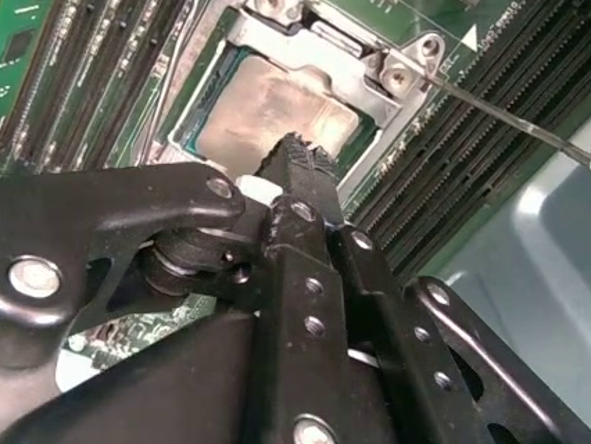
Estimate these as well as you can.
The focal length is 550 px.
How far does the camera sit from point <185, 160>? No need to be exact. Around 18 cm
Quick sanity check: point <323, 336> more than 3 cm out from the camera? Yes
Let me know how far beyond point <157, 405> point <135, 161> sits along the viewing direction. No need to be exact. Around 13 cm
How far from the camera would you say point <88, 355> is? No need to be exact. Around 25 cm
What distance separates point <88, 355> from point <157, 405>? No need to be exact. Around 20 cm
